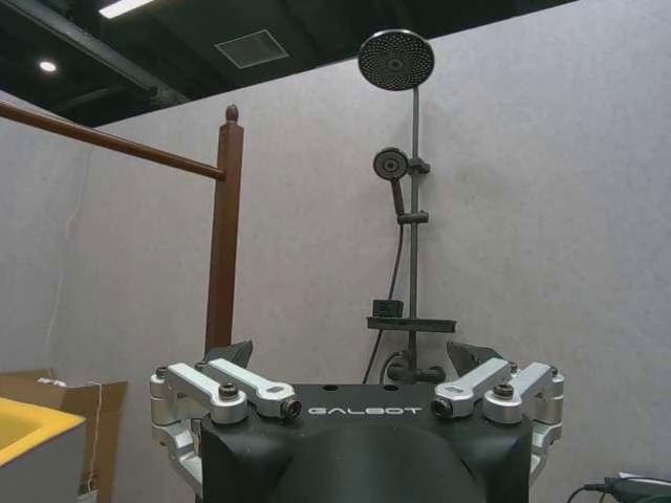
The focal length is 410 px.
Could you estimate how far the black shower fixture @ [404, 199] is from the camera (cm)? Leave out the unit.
151.3
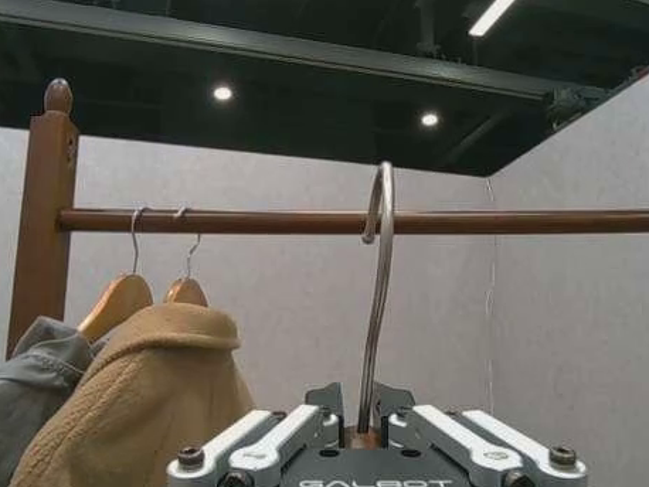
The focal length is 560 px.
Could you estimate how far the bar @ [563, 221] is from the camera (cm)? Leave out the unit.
55.0
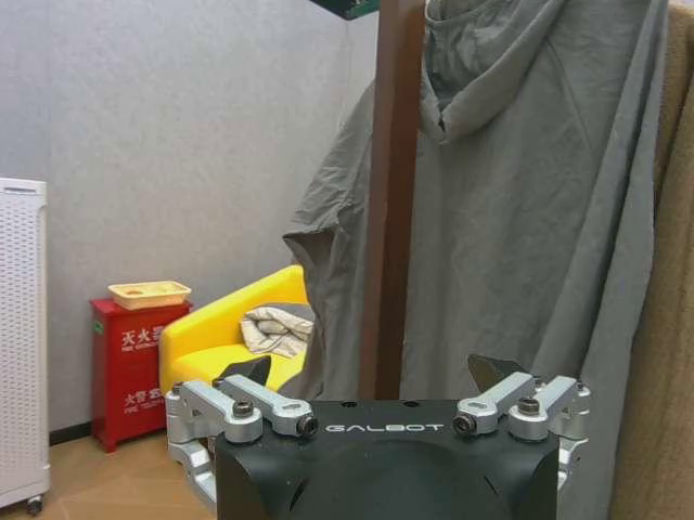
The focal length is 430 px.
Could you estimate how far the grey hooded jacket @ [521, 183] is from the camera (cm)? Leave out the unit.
39.9
